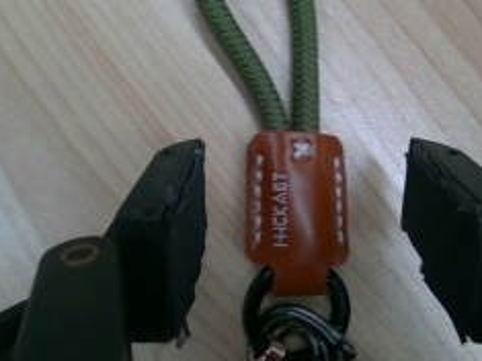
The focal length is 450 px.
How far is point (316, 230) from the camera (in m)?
0.11
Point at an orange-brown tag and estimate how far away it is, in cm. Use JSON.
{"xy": [296, 181], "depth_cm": 10.8}
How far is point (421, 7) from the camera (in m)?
0.13
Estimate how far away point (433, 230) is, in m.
0.08
